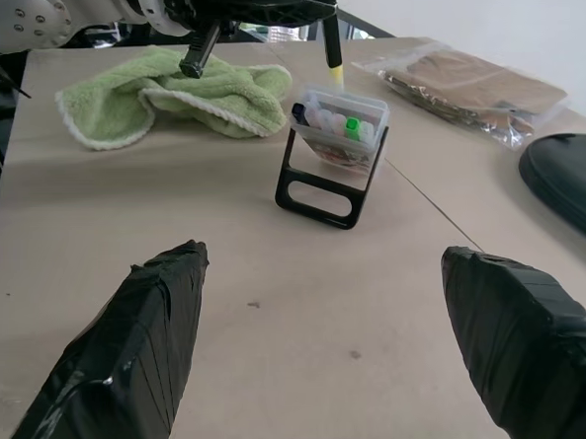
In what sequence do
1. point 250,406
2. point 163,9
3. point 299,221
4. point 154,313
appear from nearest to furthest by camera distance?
point 154,313 < point 250,406 < point 163,9 < point 299,221

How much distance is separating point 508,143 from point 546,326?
478 mm

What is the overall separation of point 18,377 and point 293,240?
7.73 inches

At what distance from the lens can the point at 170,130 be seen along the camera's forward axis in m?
0.42

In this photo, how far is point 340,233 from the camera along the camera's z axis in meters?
0.32

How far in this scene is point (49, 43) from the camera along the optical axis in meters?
0.29

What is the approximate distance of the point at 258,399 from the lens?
20.9 cm

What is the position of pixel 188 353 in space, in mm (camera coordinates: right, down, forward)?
(-23, 30, 86)

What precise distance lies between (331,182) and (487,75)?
38.7cm

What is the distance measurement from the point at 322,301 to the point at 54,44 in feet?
0.91

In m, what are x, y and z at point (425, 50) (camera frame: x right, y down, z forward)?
(0.219, -0.280, 0.652)

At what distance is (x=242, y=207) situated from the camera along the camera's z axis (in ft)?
1.09

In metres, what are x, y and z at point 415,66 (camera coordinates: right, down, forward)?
(0.179, -0.224, 0.575)

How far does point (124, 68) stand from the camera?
402 millimetres

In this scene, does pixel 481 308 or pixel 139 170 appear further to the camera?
pixel 139 170

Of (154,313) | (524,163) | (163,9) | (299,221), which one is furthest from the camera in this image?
(524,163)

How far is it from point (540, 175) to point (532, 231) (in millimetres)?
79

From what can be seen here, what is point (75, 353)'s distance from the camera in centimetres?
5.7

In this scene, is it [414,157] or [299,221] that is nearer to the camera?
[299,221]

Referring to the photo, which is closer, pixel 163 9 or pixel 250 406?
pixel 250 406

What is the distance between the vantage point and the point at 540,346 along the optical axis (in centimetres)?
6.4

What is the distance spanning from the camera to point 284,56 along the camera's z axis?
25.15 inches

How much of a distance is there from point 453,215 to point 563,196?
111 millimetres
